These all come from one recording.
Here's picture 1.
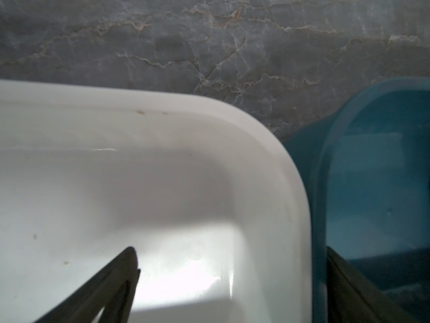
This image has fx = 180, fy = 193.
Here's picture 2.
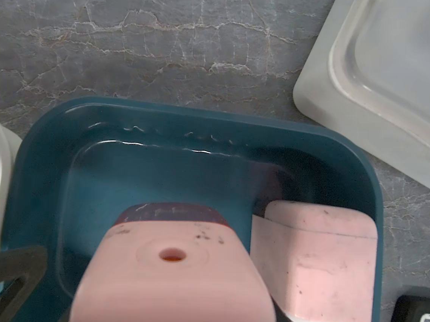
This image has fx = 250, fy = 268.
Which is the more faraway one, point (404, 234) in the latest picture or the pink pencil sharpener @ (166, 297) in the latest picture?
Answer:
Point (404, 234) in the latest picture.
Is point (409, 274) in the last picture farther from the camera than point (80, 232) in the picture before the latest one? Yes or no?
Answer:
Yes.
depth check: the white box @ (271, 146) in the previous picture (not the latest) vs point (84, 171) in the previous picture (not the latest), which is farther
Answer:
Point (84, 171) in the previous picture (not the latest).
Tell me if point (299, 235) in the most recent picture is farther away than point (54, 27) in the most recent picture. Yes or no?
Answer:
No.
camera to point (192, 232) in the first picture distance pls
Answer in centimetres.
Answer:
12.7 cm.
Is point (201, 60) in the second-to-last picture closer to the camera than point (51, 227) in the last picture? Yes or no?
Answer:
Yes.
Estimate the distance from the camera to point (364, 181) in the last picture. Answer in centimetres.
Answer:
19.8 cm.
